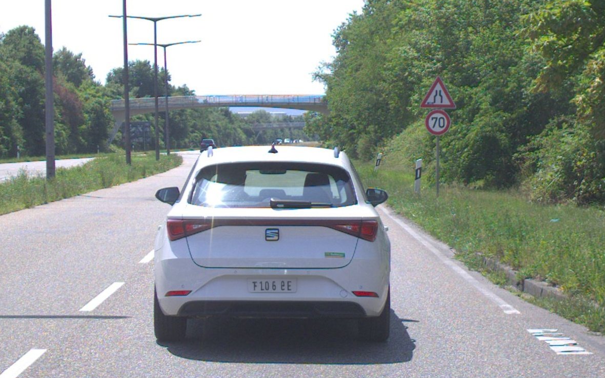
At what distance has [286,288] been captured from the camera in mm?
11563

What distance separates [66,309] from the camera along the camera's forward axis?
15660mm

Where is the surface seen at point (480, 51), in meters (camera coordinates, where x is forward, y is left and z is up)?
(52.43, -5.32, 4.09)

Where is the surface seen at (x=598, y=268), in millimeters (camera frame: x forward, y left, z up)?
(17373, -2909, -774)

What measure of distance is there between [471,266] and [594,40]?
12.9 ft

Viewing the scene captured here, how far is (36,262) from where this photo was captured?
21.3m

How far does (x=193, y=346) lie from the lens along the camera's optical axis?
12.2m

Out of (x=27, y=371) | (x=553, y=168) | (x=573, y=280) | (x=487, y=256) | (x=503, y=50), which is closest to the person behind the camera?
(x=27, y=371)

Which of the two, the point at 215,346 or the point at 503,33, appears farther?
the point at 503,33

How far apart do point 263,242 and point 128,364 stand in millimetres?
1262

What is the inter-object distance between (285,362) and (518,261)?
26.6 feet

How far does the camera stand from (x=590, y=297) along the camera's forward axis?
1508cm

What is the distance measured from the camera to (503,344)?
43.3 feet

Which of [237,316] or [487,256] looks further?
[487,256]

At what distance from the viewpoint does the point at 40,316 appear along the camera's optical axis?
49.8 feet

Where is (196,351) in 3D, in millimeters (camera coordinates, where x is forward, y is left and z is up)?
(12730, 763, -1160)

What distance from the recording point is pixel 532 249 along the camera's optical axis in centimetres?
1892

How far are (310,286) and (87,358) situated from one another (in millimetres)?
1782

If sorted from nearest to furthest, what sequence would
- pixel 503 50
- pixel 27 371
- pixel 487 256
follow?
pixel 27 371
pixel 487 256
pixel 503 50

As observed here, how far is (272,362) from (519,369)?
166 cm

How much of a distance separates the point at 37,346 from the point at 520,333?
3870 millimetres

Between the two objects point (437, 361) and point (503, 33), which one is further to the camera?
point (503, 33)

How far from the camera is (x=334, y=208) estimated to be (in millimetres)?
11696
